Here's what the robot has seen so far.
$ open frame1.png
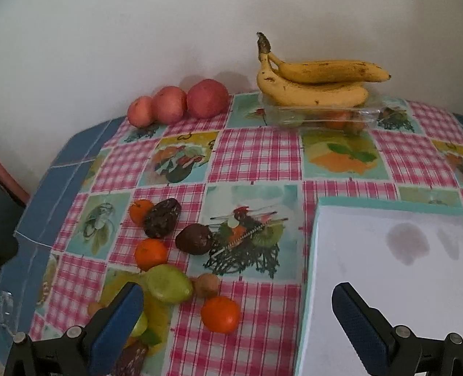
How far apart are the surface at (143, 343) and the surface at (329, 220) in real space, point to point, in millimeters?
approx. 244 mm
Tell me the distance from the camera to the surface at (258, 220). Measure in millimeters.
approx. 249 mm
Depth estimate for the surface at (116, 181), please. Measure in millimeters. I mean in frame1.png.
approx. 359 mm
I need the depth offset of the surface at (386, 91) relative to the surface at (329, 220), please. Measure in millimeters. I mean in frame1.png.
approx. 129 mm
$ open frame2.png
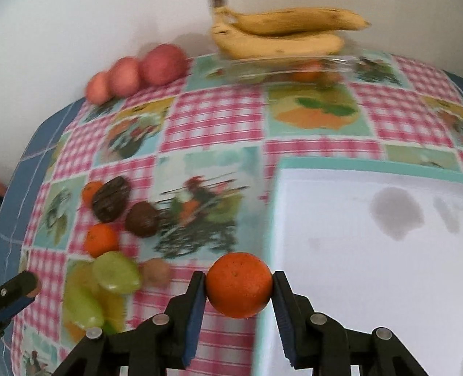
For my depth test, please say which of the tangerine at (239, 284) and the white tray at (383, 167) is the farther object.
the white tray
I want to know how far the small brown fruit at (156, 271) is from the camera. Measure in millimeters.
approx. 168 mm
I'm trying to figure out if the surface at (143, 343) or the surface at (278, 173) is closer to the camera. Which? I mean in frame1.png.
the surface at (143, 343)
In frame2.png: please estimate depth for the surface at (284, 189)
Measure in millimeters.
approx. 194 mm
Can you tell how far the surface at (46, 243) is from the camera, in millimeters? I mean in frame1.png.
approx. 319 mm
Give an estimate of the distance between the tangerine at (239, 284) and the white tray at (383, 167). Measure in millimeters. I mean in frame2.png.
approx. 158 mm
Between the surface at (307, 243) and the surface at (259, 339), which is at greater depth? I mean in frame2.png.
the surface at (307, 243)
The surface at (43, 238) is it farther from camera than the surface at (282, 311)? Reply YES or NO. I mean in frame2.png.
YES
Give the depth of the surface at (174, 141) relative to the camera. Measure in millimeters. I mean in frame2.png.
approx. 259 mm
